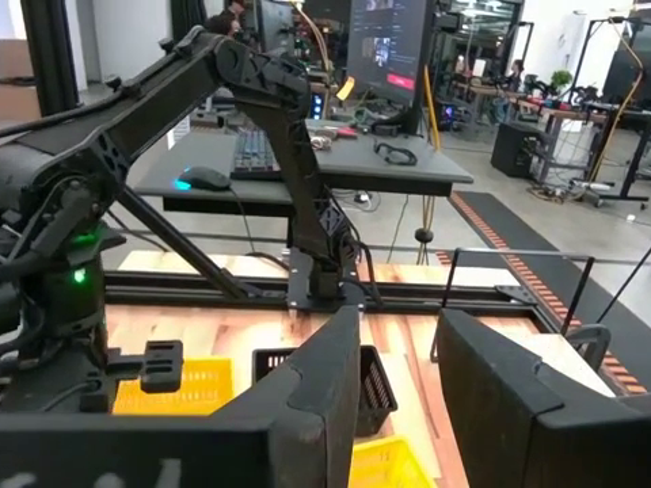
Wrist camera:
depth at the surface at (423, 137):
1.36m
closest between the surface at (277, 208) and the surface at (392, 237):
the surface at (277, 208)
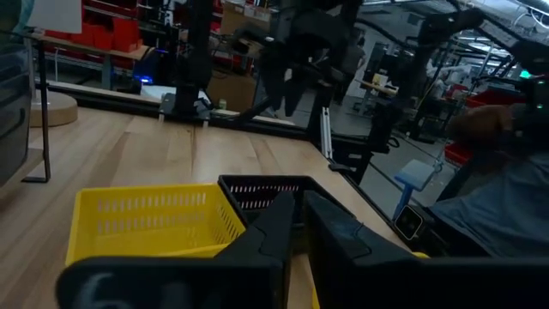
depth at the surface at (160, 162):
0.50m
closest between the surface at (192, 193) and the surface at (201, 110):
the surface at (192, 193)
